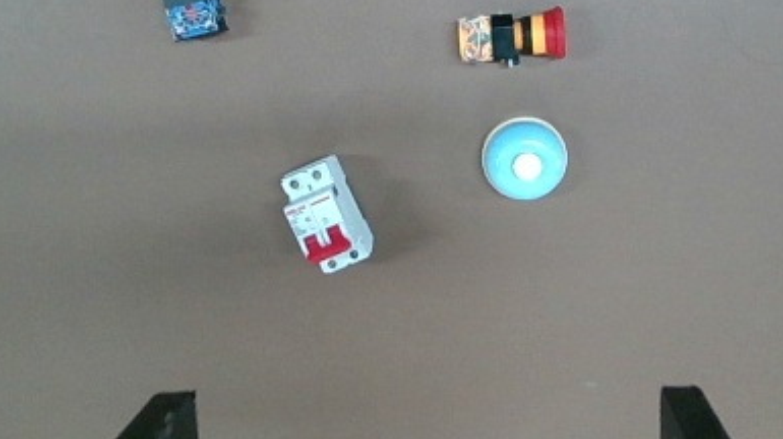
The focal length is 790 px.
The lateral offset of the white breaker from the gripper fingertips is 93 mm to the left.
